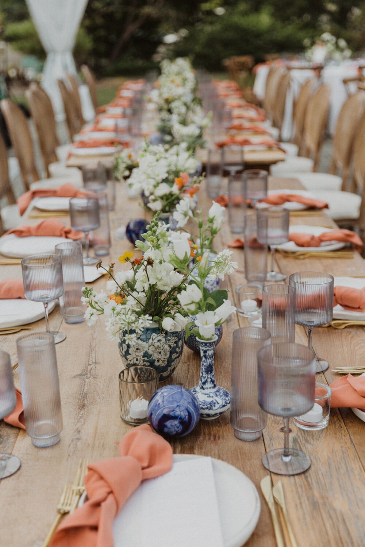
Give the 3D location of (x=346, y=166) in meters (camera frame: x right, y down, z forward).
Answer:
(0.92, -0.60, 3.40)

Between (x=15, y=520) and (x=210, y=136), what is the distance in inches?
127

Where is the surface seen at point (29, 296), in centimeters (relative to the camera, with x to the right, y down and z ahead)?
(-35, 5, 139)

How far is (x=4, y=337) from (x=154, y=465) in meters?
0.68

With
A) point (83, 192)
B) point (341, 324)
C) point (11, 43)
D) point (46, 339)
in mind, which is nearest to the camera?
point (46, 339)

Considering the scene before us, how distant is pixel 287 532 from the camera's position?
2.82 ft

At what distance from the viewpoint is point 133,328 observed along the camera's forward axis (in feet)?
3.82

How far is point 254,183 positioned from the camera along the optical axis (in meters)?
2.27

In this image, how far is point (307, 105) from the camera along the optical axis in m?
4.32

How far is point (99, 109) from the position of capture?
18.1ft

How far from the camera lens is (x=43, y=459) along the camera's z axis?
1.03m

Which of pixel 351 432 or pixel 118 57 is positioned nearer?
pixel 351 432

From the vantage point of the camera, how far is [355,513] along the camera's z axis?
0.90 meters

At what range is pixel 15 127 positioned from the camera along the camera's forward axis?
3381 millimetres

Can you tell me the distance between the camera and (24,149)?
3.50m

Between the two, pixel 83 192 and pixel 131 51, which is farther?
pixel 131 51

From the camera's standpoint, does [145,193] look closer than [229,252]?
No

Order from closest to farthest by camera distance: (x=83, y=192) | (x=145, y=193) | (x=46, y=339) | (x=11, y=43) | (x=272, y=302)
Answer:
(x=46, y=339) < (x=272, y=302) < (x=145, y=193) < (x=83, y=192) < (x=11, y=43)

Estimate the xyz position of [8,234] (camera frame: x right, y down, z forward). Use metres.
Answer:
(-0.63, -0.14, 2.20)

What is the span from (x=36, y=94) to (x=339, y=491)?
3.84m

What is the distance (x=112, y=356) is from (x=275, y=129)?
14.5 feet

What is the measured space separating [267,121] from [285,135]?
122 centimetres

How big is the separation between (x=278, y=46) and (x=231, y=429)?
15.1m
